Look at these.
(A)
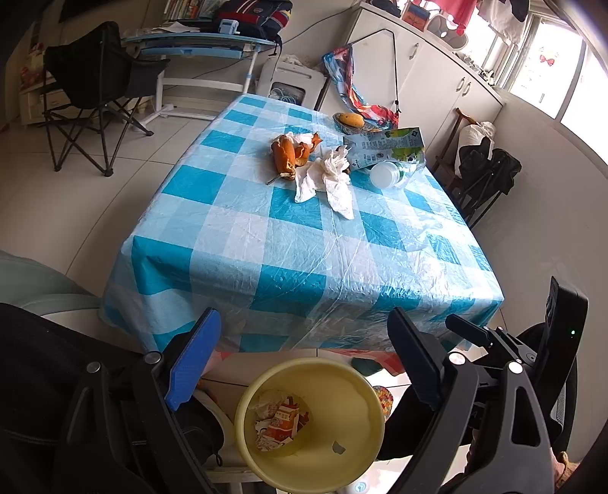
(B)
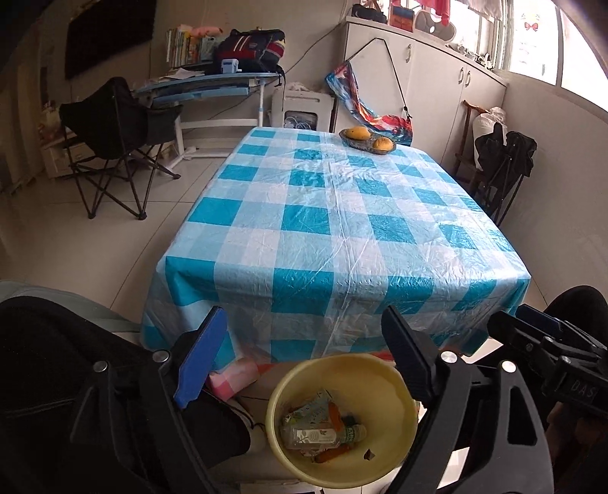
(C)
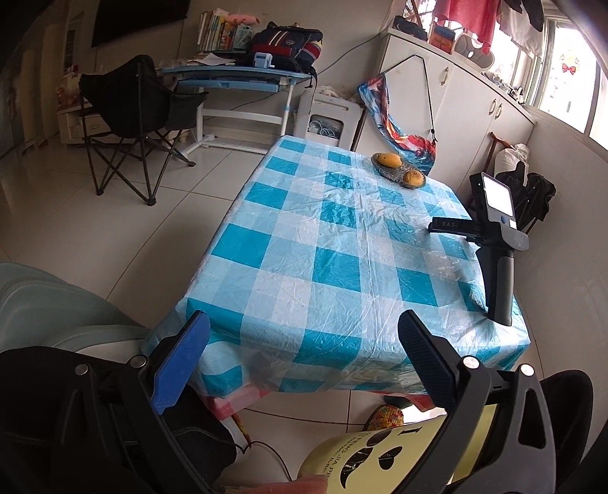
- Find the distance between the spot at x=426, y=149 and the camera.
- 1.122 m
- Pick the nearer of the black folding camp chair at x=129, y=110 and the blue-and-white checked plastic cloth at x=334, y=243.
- The blue-and-white checked plastic cloth
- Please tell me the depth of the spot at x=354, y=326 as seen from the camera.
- 0.204 m
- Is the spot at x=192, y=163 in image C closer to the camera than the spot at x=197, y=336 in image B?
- Nope
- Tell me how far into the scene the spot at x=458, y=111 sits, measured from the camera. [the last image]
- 0.967 m
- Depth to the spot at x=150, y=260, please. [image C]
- 0.689 m
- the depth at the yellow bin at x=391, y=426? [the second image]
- 0.282 m
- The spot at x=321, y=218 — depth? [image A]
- 0.239 m
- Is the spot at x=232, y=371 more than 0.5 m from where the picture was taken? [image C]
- Nope
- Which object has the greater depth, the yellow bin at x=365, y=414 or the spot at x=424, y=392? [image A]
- The yellow bin at x=365, y=414
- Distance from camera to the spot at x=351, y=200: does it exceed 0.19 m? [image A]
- Yep
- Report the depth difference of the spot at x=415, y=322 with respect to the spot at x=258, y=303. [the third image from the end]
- 0.056 m
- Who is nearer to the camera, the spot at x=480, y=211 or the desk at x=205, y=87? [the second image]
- The spot at x=480, y=211
